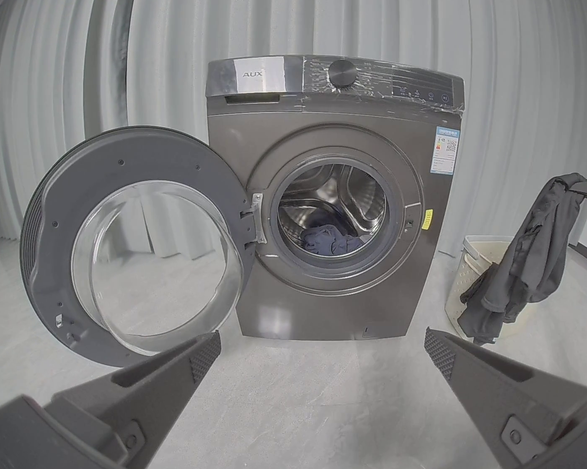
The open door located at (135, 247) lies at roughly 51.0 inches from the camera.
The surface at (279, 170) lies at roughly 19.2 inches from the camera.
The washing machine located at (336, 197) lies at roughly 31.3 inches from the camera.
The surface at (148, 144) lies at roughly 11.2 inches from the camera.
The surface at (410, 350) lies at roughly 25.6 inches from the camera.
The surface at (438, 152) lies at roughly 16.3 inches from the camera.
